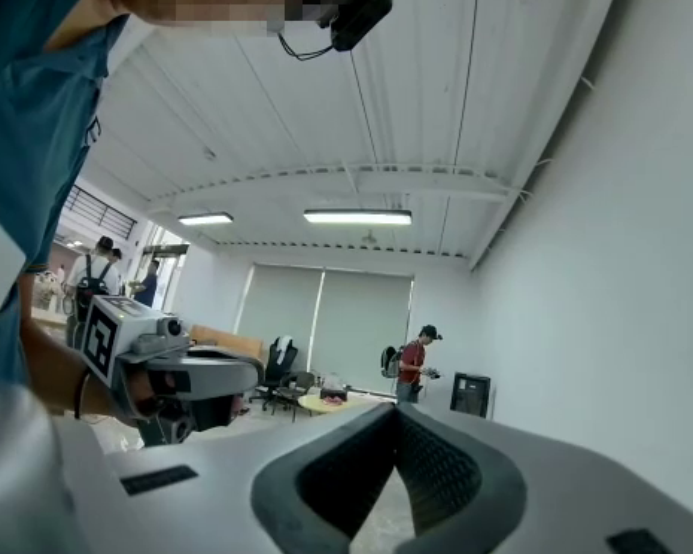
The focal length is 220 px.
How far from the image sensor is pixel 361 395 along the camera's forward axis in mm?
3208

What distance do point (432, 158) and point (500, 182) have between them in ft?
2.051

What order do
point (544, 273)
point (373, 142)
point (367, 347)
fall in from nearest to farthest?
point (544, 273) < point (373, 142) < point (367, 347)

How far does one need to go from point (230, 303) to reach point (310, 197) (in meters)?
2.863

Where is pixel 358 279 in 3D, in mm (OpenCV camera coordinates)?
(194, 35, 3766)

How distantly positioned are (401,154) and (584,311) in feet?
5.683

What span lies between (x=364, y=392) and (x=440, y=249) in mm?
2504

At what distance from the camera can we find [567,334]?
0.810 meters

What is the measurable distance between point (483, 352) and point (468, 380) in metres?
0.582

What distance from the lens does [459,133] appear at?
1.368m

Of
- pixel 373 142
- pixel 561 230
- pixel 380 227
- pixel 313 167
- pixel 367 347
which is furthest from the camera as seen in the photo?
pixel 367 347

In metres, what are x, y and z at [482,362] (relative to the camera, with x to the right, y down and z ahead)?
(1.602, 1.031, 2.240)

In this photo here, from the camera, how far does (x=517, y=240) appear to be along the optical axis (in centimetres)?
162.0

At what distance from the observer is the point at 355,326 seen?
140.45 inches

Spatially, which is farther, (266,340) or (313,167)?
(266,340)

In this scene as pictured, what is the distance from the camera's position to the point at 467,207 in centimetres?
208.5

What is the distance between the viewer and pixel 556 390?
0.791 meters

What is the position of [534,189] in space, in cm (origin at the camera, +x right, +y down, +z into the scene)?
(141.0, -73.7, 132.0)

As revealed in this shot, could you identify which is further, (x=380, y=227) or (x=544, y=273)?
(x=380, y=227)

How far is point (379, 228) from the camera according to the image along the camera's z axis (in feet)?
9.649

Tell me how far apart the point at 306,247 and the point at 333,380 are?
7.479 ft

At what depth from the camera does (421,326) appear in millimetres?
3102

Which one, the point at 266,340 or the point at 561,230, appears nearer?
the point at 561,230
